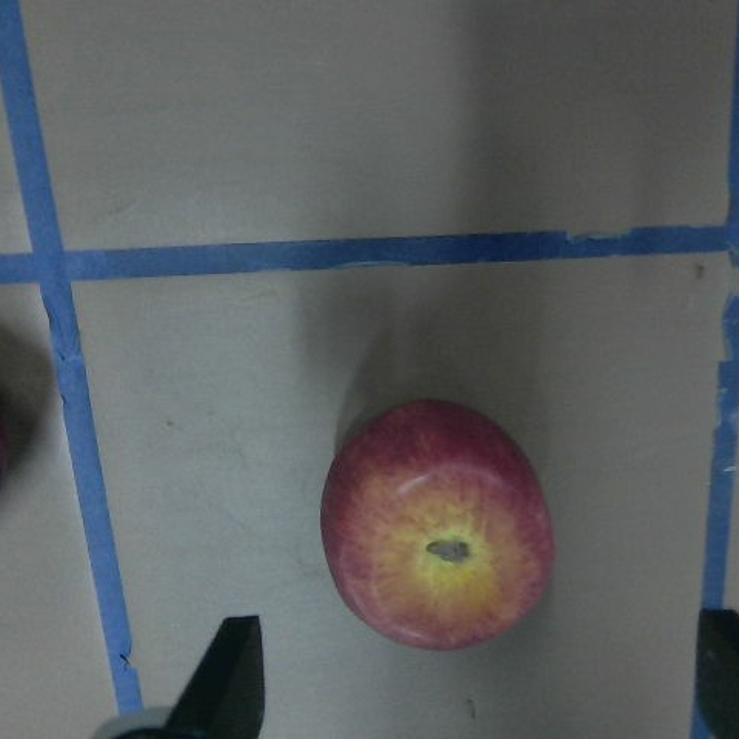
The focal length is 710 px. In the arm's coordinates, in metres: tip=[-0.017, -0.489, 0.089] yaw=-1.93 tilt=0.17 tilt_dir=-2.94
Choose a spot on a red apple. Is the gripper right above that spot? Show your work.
Red apple: pixel (438, 522)
Going straight down, the gripper lands at: (446, 521)
Error right in the image ≈ -0.002 m
Error up in the image ≈ 0.000 m
Image right, in the arm's axes = (cos(yaw), sin(yaw)) = (cos(-1.93), sin(-1.93)) = (-0.352, -0.936)
Image up, in the arm's axes = (-sin(yaw), cos(yaw)) = (0.936, -0.352)
Move = error right × image right + error up × image up = -0.002 × (-0.352, -0.936) + 0.000 × (0.936, -0.352) = (0.001, 0.002) m
New position = tip + move = (-0.017, -0.489) + (0.001, 0.002) = (-0.016, -0.487) m
Distance to move = √(0.001² + 0.002²) = 0.002 m
Lined up (within 0.02 m)? 0.002 < 0.02, so yes
